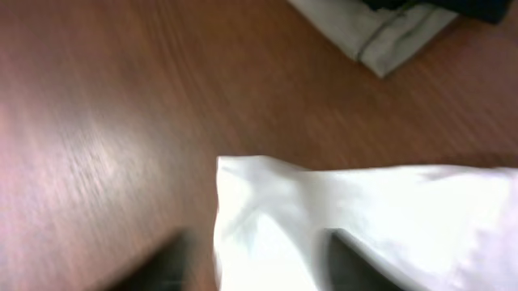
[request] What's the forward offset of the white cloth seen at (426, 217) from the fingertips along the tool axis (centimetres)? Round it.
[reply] Around 8 cm
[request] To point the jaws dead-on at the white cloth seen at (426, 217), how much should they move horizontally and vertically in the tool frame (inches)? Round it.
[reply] Right by 5 in, down by 2 in
